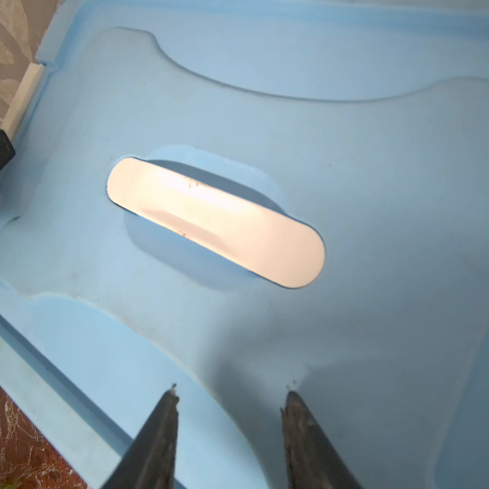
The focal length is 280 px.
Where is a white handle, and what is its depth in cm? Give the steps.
Location: (213, 221)
Endpoints: (204, 247), (228, 193)
Apparent span = sqrt((228 - 204)**2 + (247 - 193)**2) = 59 px
Physical span ~ 2.5 cm
Depth = focal length * physical span / apparent span = 280 * 2.5 / 59 = 11.9 cm
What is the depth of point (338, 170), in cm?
10.5
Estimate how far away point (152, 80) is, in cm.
14.6
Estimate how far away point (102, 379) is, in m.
0.126
